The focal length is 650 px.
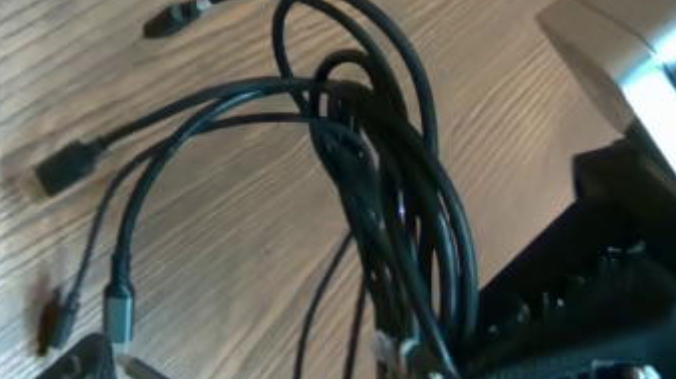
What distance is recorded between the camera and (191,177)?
1.133 ft

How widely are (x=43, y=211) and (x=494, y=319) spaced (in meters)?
0.204

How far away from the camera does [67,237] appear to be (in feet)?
0.966

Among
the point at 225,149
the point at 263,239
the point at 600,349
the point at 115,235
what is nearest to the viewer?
the point at 600,349

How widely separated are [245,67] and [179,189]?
0.081 m

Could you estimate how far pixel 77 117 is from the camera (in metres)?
0.293

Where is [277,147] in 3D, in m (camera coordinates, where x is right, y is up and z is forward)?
(-0.037, 0.026, 0.391)

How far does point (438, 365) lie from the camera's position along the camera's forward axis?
8.7 centimetres

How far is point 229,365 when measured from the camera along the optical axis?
1.232ft

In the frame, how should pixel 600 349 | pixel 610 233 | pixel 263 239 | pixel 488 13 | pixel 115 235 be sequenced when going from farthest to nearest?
pixel 488 13 > pixel 263 239 > pixel 115 235 > pixel 610 233 > pixel 600 349

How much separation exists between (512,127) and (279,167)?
0.286m

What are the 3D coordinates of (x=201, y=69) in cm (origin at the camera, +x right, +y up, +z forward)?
(-7.4, 6.5, 34.4)

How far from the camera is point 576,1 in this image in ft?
0.518

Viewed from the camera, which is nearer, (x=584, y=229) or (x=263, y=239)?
(x=584, y=229)

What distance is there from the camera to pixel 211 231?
359mm

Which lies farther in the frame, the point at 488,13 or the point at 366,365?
the point at 488,13

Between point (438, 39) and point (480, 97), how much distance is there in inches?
2.98

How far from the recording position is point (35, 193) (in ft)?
0.924

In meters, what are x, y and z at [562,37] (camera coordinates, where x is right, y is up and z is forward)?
(0.051, 0.035, 0.153)

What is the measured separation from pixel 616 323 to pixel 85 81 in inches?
9.49

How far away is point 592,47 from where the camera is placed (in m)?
0.143

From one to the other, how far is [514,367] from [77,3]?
24.2 centimetres
